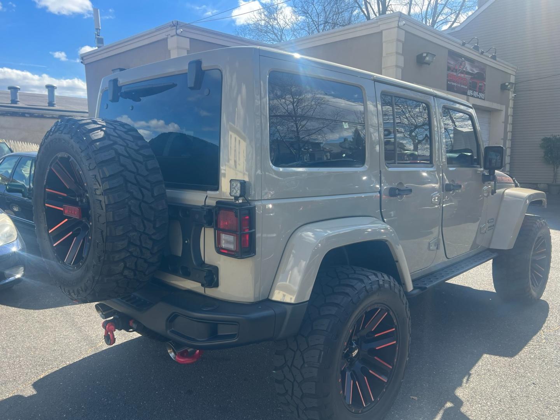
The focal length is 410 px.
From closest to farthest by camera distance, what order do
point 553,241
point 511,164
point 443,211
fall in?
point 443,211
point 553,241
point 511,164

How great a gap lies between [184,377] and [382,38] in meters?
9.75

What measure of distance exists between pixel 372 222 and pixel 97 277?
5.12 ft

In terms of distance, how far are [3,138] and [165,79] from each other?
2383 centimetres

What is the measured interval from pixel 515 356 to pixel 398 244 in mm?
1650

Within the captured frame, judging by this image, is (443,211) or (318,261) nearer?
(318,261)

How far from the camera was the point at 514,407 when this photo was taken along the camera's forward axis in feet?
8.67

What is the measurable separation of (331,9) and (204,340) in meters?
26.7

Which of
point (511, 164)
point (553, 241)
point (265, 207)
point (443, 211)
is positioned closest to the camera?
point (265, 207)

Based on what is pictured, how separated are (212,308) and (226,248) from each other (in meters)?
0.31

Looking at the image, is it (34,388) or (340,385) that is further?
(34,388)

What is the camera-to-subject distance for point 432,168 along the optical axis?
10.5ft

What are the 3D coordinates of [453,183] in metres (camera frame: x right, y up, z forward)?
(1.45, 0.22, 3.42)

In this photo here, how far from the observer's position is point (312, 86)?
7.67 ft

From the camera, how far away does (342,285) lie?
224 centimetres

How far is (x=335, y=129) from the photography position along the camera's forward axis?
2.45 m

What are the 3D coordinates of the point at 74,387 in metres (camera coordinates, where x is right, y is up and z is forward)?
(-1.41, -1.22, 2.81)

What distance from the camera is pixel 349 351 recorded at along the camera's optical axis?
2.33 meters

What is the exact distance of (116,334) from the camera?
367cm

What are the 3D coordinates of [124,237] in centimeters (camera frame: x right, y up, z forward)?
(-75, -13, 199)

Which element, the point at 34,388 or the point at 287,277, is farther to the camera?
the point at 34,388

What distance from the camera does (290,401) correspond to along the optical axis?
2.13 meters

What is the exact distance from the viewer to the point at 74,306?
13.8ft
